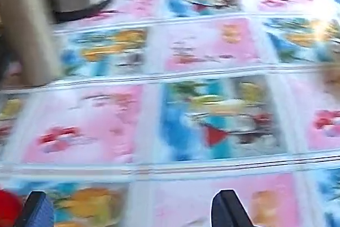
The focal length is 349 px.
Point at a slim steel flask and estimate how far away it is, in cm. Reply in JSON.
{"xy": [25, 12], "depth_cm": 40.3}
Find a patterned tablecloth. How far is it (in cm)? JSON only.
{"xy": [205, 132], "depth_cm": 35.1}
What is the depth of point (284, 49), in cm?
43.4
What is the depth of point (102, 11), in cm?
60.8
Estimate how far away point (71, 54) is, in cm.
51.5
